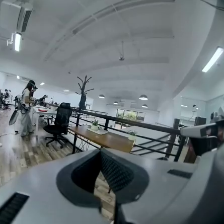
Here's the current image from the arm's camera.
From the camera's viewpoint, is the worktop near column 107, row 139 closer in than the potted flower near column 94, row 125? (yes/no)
yes
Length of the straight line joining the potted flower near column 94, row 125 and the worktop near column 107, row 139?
~1.3 ft
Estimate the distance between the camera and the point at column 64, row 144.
~5.6 ft
